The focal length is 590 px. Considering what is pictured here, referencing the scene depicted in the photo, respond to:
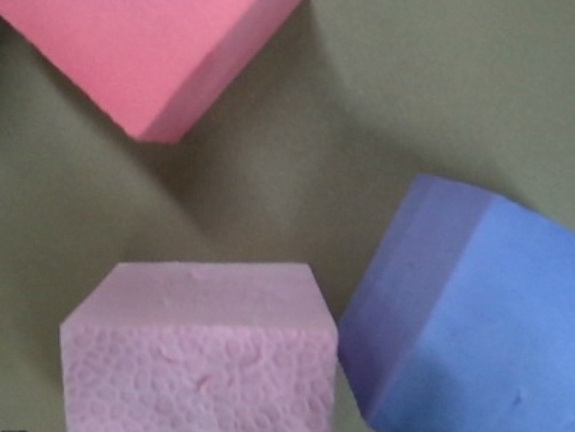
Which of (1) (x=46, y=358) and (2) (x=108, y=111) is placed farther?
(1) (x=46, y=358)

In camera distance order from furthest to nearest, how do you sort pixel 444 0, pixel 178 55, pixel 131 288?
pixel 444 0 > pixel 131 288 > pixel 178 55

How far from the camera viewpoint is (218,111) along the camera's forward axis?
0.179 m

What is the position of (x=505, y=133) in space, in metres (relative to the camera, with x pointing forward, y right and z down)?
(0.187, 0.066, -0.025)

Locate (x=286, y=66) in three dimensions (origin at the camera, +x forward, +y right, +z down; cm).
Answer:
(17.9, -0.1, -4.5)

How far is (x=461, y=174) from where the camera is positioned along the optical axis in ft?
0.616

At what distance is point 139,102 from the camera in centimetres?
11.9

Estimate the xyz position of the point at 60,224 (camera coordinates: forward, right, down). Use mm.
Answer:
(180, -72, 3)

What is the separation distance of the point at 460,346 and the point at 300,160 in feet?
0.251

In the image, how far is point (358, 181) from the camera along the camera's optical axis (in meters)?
0.186

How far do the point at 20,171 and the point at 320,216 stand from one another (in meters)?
0.094

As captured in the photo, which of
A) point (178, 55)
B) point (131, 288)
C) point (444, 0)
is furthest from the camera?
point (444, 0)

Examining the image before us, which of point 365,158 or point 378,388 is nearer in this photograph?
point 378,388

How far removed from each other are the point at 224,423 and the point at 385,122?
0.103 m

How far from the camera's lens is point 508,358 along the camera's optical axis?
13.4cm

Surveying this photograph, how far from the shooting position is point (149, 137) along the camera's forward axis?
0.432 feet

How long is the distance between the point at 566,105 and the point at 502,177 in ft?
0.093

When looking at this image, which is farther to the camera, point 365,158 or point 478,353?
point 365,158

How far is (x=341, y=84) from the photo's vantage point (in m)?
0.181

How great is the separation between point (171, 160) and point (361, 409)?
9.2 cm

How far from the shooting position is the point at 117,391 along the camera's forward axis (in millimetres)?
125

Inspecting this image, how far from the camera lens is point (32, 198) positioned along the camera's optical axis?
0.586 ft

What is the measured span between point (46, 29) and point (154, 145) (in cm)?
6.5
